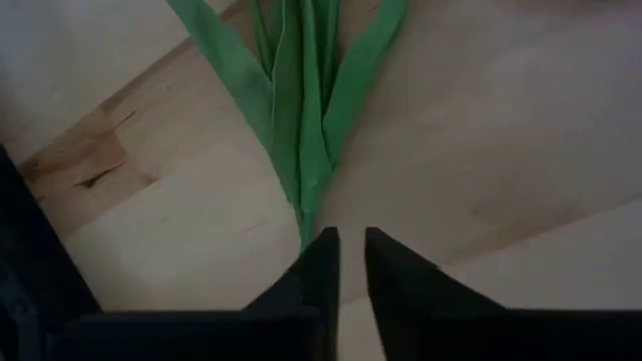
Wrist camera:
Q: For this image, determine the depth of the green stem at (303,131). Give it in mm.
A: The green stem at (303,131) sits about 136 millimeters away.
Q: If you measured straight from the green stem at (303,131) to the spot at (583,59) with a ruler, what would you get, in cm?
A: Straight line: 10.8 centimeters.
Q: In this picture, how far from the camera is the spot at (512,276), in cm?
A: It's 14.1 centimeters away.
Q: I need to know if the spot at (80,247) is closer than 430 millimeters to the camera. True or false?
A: true
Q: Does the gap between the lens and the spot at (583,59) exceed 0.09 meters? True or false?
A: true
